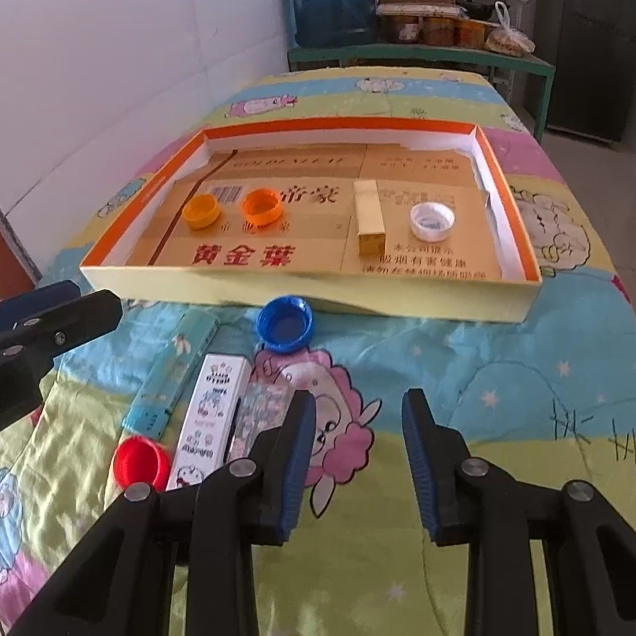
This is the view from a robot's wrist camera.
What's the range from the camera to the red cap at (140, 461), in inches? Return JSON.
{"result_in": 5}
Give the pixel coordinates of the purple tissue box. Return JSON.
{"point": null}
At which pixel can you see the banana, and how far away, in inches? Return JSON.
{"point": null, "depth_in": null}
